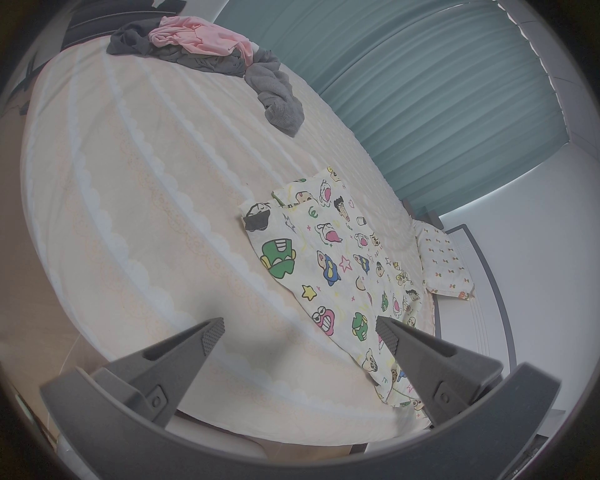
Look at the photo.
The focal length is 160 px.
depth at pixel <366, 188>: 60.5 centimetres
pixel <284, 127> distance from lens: 33.1 centimetres
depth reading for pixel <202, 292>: 12.8 centimetres
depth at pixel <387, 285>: 38.4 centimetres
